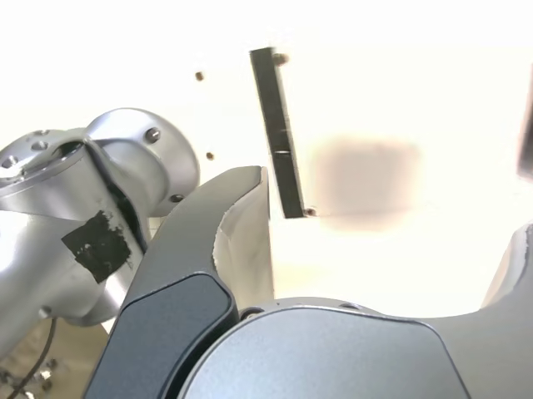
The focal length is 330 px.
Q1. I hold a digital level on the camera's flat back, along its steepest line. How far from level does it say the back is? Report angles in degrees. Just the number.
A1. 34

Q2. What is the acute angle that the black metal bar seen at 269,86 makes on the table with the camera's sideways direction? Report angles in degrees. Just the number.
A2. 79

